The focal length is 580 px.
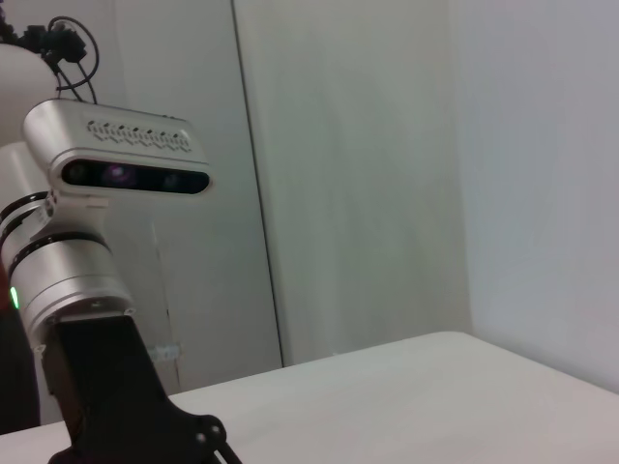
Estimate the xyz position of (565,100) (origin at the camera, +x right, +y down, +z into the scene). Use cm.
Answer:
(24.5, -13.2, 58.1)

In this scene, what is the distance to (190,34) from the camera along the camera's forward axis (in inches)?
78.18

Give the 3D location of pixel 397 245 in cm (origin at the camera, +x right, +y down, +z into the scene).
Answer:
(17.7, 2.5, 127.7)

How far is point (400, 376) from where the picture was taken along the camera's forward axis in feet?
2.168

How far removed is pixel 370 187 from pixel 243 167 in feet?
2.860

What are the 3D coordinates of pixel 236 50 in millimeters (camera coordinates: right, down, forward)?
(-276, -634, 2037)

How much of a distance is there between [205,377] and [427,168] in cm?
140.4

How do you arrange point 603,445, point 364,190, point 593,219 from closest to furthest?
1. point 603,445
2. point 593,219
3. point 364,190

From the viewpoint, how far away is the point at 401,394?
61.0 centimetres

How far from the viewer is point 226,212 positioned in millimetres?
2114

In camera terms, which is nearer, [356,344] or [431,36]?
[431,36]

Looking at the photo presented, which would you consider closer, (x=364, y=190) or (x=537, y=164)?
(x=537, y=164)

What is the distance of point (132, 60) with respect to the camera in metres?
1.943

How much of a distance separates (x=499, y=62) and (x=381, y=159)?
0.619 meters

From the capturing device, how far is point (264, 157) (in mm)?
2003

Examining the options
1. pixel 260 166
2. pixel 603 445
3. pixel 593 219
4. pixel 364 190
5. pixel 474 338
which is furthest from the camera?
pixel 260 166

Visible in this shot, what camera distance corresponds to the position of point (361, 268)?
146.0cm

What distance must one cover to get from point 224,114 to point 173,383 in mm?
992

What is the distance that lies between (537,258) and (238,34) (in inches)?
64.23

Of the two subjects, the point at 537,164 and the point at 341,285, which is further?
the point at 341,285

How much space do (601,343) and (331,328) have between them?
116.5 cm

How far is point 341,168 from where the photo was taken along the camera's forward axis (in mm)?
1461

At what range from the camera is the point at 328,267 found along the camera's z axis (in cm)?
165.8
